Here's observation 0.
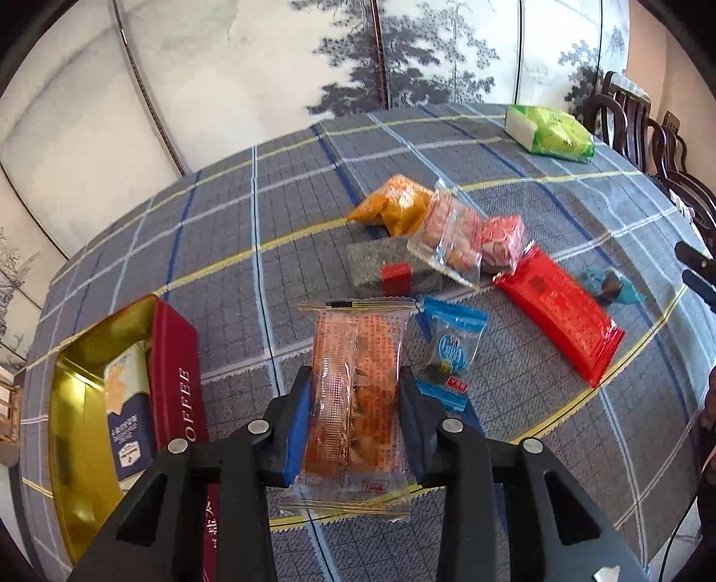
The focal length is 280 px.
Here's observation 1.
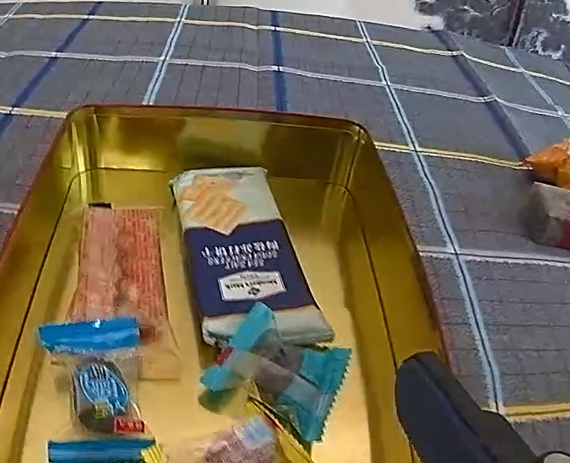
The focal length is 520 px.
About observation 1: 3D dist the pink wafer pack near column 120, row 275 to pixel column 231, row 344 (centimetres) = 6
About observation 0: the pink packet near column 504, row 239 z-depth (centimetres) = 17
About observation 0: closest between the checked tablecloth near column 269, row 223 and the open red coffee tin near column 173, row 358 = open red coffee tin
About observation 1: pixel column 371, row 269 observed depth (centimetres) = 28
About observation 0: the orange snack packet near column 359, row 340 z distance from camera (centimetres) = 12
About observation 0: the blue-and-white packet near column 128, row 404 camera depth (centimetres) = 15
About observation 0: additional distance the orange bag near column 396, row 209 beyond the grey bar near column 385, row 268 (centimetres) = 3
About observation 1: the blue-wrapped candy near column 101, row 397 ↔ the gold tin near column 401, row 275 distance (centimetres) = 14
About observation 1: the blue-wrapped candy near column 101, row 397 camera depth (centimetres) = 18
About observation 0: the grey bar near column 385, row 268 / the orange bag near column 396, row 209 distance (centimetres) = 6
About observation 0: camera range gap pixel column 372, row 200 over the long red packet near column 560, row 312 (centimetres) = 6
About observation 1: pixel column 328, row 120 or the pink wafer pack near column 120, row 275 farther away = pixel column 328, row 120
